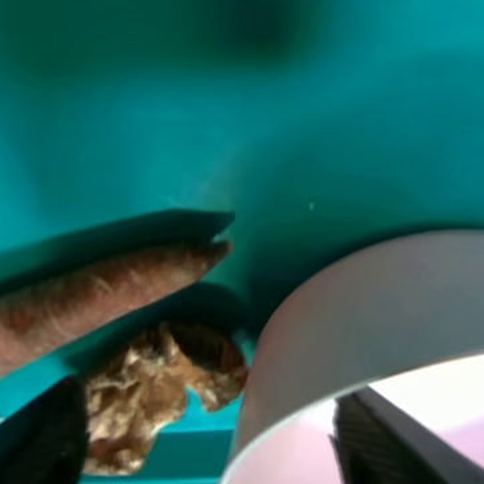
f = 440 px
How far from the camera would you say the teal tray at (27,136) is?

4.1 inches

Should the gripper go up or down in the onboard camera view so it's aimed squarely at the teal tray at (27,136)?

up

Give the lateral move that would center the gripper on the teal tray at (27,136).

left: 1.7 inches

